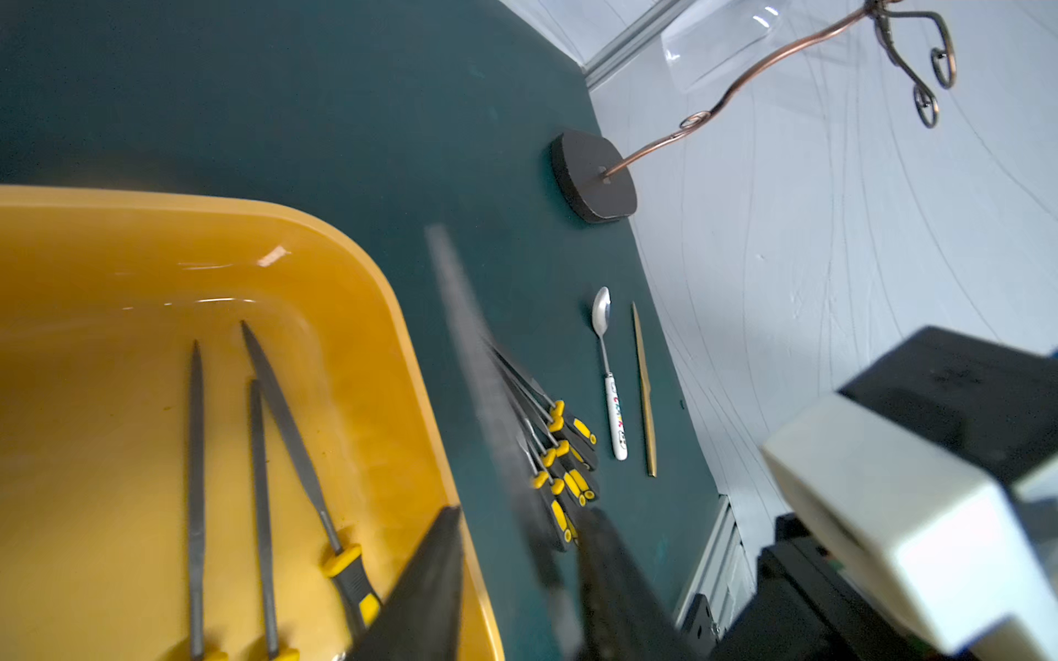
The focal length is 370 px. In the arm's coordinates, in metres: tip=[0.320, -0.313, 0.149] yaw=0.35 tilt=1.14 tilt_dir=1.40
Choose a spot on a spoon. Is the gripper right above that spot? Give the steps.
Spoon: at (607, 366)
Going straight down, the gripper lands at: (322, 521)
Offset right in the image ≈ 0.278 m
Offset up in the image ≈ 0.139 m
Image right, in the arm's axes = (cos(yaw), sin(yaw)) = (cos(0.35), sin(0.35)) = (0.939, 0.343)
Image up, in the arm's axes = (-sin(yaw), cos(yaw)) = (-0.343, 0.939)
Move = offset right * image right + offset up * image up = 0.278 * (0.939, 0.343) + 0.139 * (-0.343, 0.939) = (0.213, 0.226) m
Target = tip + move = (0.320, -0.313) + (0.213, 0.226) = (0.533, -0.087) m
Distance to move = sqrt(0.213^2 + 0.226^2) = 0.311 m
Lined up (within 0.02 m)? 0.311 >= 0.02, so no
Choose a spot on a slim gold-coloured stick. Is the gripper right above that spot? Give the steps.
Slim gold-coloured stick: at (645, 395)
Going straight down, the gripper lands at: (322, 521)
Offset right in the image ≈ 0.366 m
Offset up in the image ≈ 0.125 m
Image right, in the arm's axes = (cos(yaw), sin(yaw)) = (cos(0.35), sin(0.35)) = (0.939, 0.343)
Image up, in the arm's axes = (-sin(yaw), cos(yaw)) = (-0.343, 0.939)
Move = offset right * image right + offset up * image up = 0.366 * (0.939, 0.343) + 0.125 * (-0.343, 0.939) = (0.301, 0.243) m
Target = tip + move = (0.320, -0.313) + (0.301, 0.243) = (0.621, -0.070) m
Distance to move = sqrt(0.301^2 + 0.243^2) = 0.387 m
Lined up (within 0.02 m)? 0.387 >= 0.02, so no
